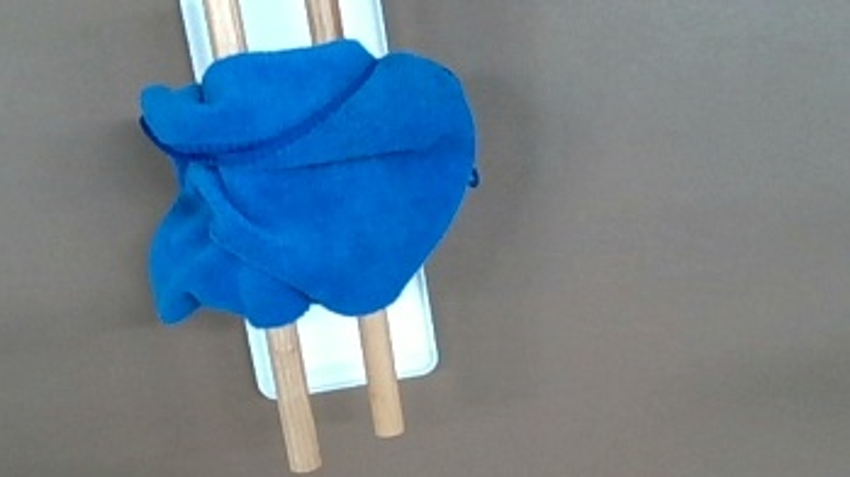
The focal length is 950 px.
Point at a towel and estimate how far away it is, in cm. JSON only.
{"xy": [322, 159], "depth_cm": 39.3}
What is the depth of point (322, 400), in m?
0.556
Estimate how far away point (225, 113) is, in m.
0.378
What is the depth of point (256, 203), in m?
0.395
